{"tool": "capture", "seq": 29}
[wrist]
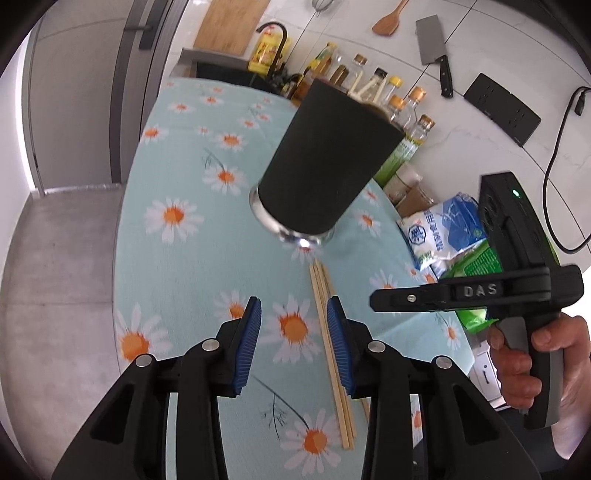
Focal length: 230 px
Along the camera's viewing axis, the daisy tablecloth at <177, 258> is 18.4 cm out.
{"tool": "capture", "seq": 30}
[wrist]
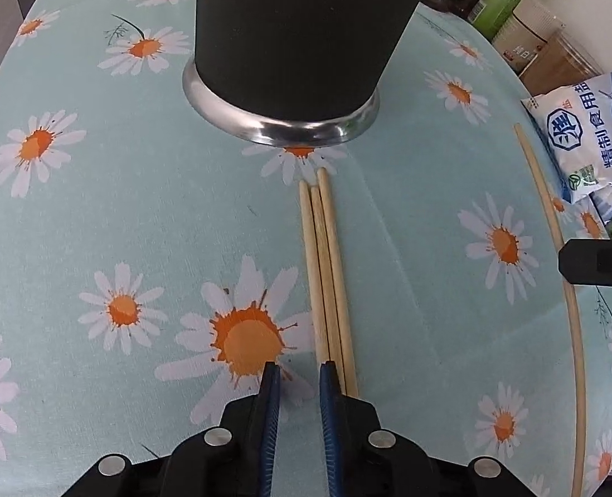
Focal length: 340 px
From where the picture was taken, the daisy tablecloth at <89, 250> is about 13.0 cm away.
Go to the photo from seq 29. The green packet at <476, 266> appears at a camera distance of 32.1 cm.
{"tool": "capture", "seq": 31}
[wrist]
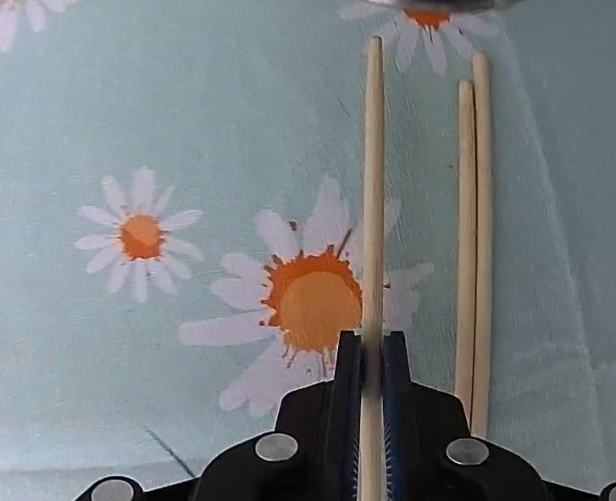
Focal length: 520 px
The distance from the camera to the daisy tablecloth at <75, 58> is 15.3 cm.
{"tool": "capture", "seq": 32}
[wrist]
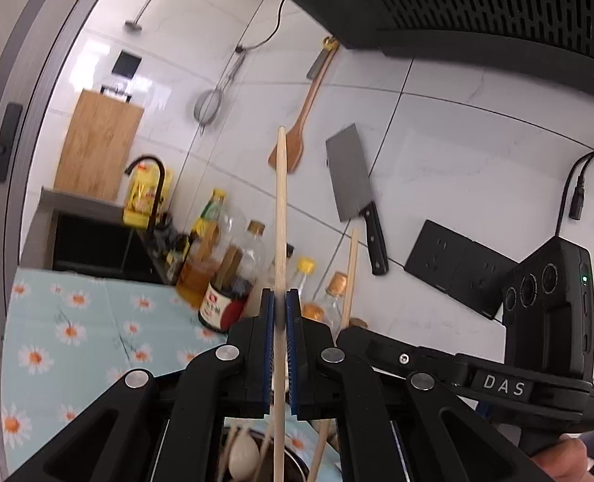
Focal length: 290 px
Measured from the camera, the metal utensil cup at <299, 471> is 19.3 cm away.
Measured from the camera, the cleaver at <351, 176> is 52.9 cm away.
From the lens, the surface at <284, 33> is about 76.9 cm away.
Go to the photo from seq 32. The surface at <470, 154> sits 39.0 cm from the camera.
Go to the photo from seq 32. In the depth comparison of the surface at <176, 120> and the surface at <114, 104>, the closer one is the surface at <114, 104>.
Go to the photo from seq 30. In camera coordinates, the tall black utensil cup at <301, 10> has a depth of 11.0 cm.
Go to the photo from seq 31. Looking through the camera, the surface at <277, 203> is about 14.7 cm away.
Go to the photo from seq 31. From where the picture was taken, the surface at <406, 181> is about 14.9 cm away.
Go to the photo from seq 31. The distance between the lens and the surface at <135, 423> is 13.7 cm.
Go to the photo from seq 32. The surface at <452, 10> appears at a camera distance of 30.1 cm.
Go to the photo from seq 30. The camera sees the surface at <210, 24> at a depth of 13.1 cm.
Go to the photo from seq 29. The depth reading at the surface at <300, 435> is 13.5 cm.
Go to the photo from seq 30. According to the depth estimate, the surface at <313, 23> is 11.6 cm from the camera.
